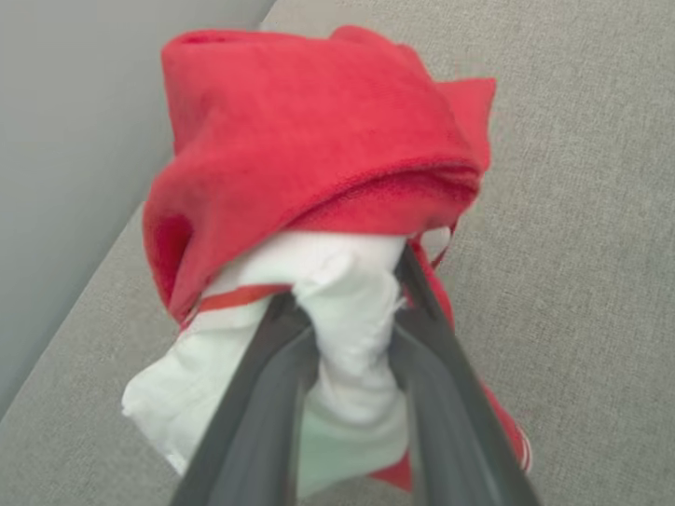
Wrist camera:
Question: Between the spot at pixel (100, 153) and the spot at pixel (516, 388), which is at greater depth?
Answer: the spot at pixel (100, 153)

Question: Camera-to-spot at pixel (48, 29) range?
Answer: about 389mm

Question: Now determine: the spot at pixel (661, 339) or the spot at pixel (342, 4), which is farther from the camera?
Answer: the spot at pixel (342, 4)

Question: Is the spot at pixel (602, 21) located more distant from the camera compared to the spot at pixel (541, 467)? (Y/N)
Answer: Y

